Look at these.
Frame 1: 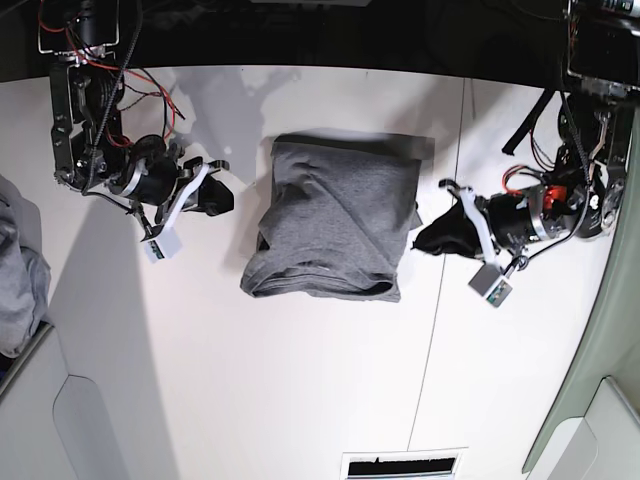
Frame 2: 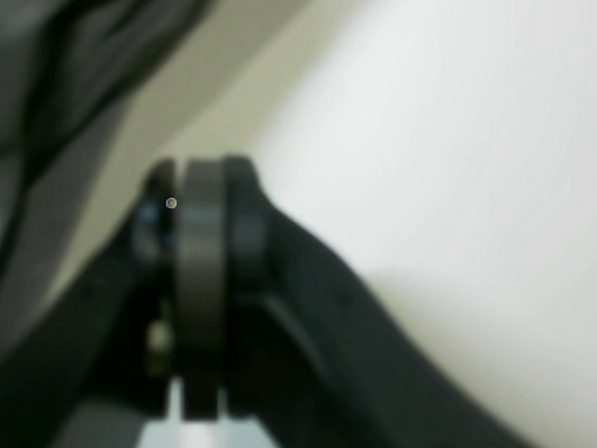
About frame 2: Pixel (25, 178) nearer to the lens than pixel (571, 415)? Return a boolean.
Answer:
False
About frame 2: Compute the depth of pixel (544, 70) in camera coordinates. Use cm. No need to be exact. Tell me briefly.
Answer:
Maybe 14 cm.
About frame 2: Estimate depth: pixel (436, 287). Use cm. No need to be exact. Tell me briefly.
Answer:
About 14 cm.
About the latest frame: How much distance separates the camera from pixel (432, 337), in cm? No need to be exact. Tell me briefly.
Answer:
15 cm.
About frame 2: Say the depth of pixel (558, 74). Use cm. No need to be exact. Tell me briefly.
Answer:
Roughly 14 cm.
